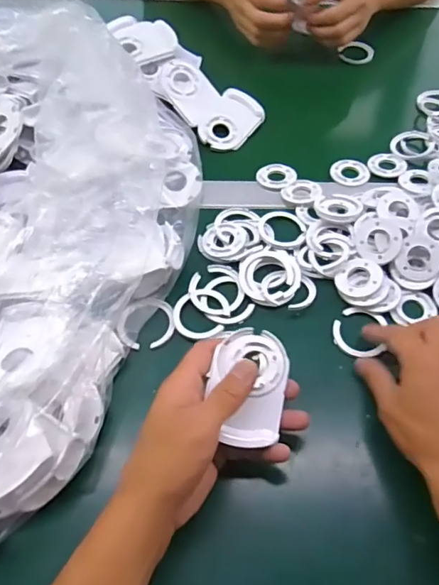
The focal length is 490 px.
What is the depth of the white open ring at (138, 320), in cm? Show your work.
Edge pixels: (115, 325), (175, 325)
Physical span ≈ 5.3 cm
Span in pixels = 175 − 115 = 60 px
Distance from the camera = focal length × physical span ÷ span in pixels = 490 × 5.3 ÷ 60 = 43.3 cm
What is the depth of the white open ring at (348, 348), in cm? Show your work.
Edge pixels: (332, 324), (387, 324)
Physical span ≈ 4.9 cm
Span in pixels = 387 − 332 = 55 px
Distance from the camera = focal length × physical span ÷ span in pixels = 490 × 4.9 ÷ 55 = 43.7 cm
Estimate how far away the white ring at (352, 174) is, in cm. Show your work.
Edge pixels: (329, 173), (370, 173)
Physical span ≈ 4.7 cm
Span in pixels = 370 − 329 = 41 px
Distance from the camera = focal length × physical span ÷ span in pixels = 490 × 4.7 ÷ 41 = 56.2 cm
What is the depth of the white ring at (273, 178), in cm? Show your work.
Edge pixels: (255, 177), (297, 177)
Physical span ≈ 4.7 cm
Span in pixels = 297 − 255 = 42 px
Distance from the camera = focal length × physical span ÷ span in pixels = 490 × 4.7 ÷ 42 = 54.8 cm
